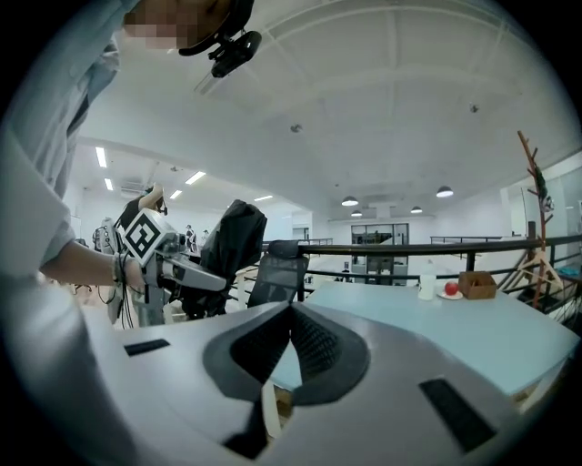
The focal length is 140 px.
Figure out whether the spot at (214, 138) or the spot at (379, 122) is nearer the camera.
spot at (214, 138)

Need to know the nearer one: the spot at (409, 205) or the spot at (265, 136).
spot at (265, 136)

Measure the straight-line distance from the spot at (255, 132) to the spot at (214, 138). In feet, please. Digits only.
3.2

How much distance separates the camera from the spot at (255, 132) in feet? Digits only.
8.0

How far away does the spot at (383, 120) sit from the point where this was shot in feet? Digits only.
7.2

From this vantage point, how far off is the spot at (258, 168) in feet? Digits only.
9.1

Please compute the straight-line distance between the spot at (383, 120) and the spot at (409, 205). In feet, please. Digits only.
16.6

